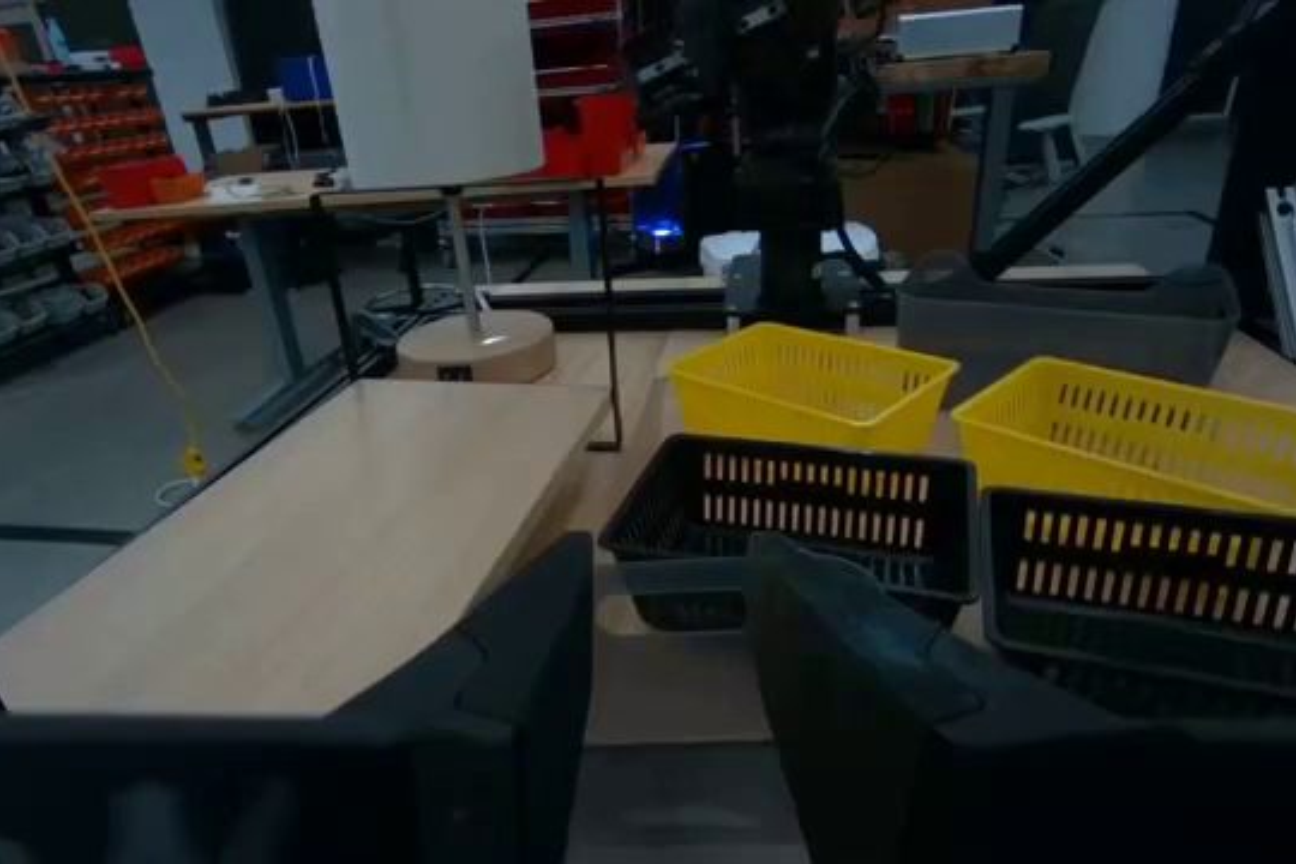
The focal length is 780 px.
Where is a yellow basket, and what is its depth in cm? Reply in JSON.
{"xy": [786, 375], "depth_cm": 58.4}
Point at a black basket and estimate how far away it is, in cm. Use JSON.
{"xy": [877, 507], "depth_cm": 40.3}
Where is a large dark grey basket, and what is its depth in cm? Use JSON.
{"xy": [1153, 332], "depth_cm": 48.3}
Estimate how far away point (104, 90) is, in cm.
402.4
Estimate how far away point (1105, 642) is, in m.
0.340
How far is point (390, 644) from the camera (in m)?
0.309
